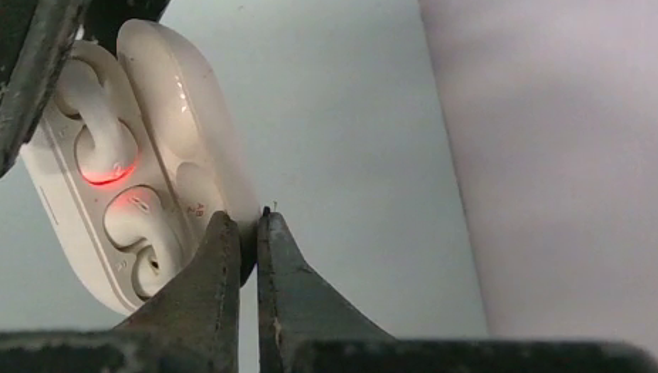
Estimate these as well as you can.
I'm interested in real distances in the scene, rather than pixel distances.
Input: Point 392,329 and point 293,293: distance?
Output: Roughly 46.2 cm
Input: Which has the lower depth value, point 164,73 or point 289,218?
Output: Point 164,73
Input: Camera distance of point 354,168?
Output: Roughly 52.7 cm
